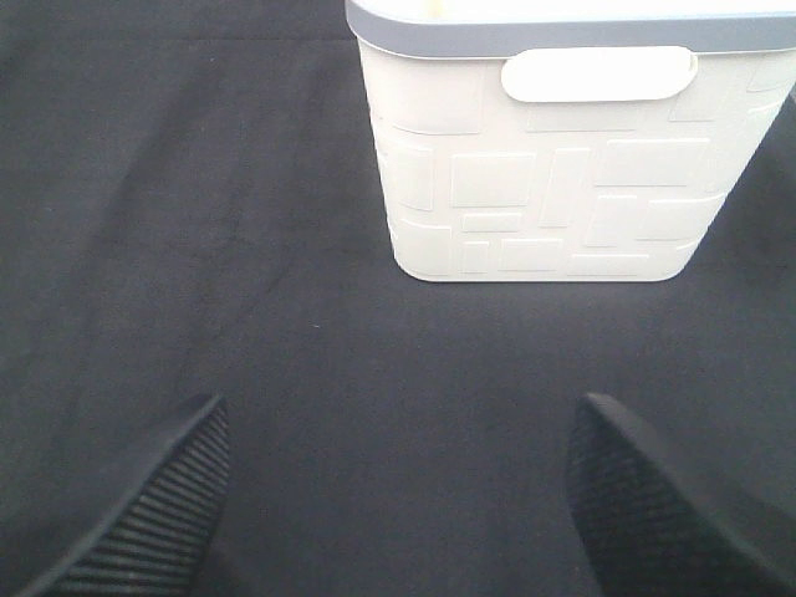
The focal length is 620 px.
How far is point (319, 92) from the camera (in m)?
0.664
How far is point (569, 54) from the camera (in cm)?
30.9
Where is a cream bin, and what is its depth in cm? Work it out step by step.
Location: (561, 162)
Opposite edges: (374, 141), (761, 141)
Apparent size = 761 - 374 = 387 px
Real size: about 22.3 cm
Depth = focal length * real size / apparent size = 620 * 22.3 / 387 = 35.7 cm
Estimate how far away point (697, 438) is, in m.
0.392
